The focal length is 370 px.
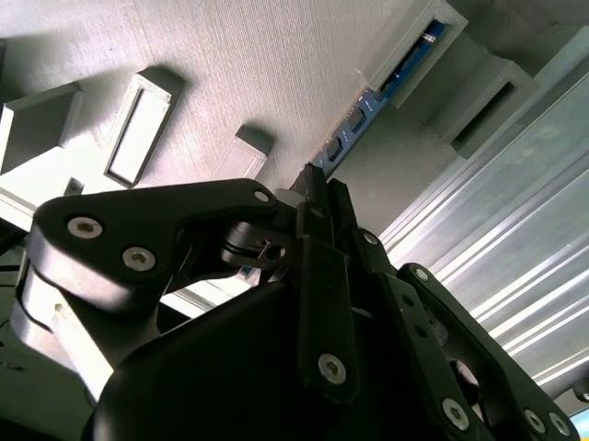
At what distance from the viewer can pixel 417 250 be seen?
0.20 meters

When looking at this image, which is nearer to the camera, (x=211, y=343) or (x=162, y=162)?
(x=211, y=343)

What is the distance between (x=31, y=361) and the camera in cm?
157.7

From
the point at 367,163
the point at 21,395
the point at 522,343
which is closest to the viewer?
the point at 367,163

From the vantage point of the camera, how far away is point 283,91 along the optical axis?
159mm

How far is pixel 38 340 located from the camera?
8.2cm

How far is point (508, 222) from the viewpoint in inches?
7.49

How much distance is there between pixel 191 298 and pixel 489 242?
0.18 m

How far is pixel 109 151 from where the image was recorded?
16.7 centimetres

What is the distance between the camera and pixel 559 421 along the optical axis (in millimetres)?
84

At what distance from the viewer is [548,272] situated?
0.674 ft

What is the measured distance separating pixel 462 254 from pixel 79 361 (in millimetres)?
190

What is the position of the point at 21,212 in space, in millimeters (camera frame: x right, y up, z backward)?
(-159, 3, -211)

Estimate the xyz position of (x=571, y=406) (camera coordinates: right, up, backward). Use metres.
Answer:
(0.178, -0.121, -0.231)

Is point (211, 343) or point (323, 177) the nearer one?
point (211, 343)

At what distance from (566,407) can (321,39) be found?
271 mm

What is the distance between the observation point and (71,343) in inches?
2.81

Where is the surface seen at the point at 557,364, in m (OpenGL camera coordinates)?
(0.177, -0.099, -0.242)

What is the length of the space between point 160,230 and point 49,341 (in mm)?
35

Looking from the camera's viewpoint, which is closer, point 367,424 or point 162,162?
point 367,424

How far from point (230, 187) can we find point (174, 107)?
7.7 cm

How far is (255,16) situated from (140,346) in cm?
13.1

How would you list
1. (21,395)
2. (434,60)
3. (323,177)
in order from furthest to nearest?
(21,395) > (323,177) > (434,60)
